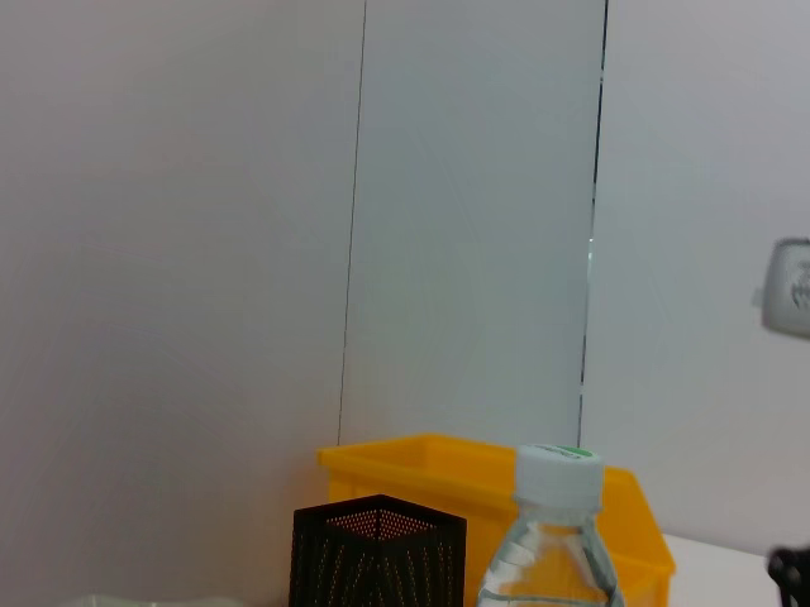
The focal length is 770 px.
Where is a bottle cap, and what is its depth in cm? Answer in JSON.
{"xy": [554, 477], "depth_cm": 27.4}
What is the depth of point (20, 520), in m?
0.426
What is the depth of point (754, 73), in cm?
83.3
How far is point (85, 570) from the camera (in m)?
0.458
